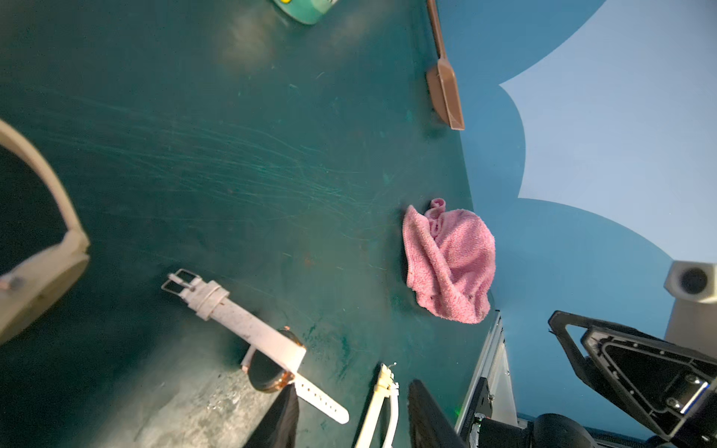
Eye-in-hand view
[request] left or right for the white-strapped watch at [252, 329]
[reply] left
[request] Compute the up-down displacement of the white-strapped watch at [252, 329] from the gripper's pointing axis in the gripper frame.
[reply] up: 0.2 cm
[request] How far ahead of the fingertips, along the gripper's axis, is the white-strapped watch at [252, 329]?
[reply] 2.5 cm
